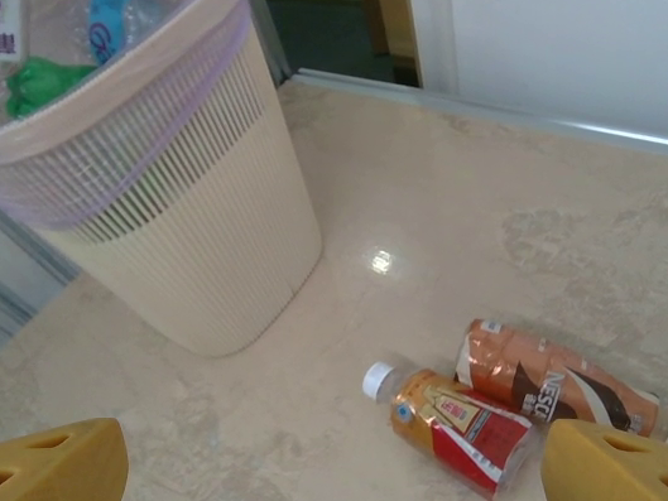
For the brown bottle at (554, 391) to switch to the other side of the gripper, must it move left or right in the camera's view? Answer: Left.
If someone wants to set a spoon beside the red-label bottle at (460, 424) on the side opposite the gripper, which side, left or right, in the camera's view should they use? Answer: Right.
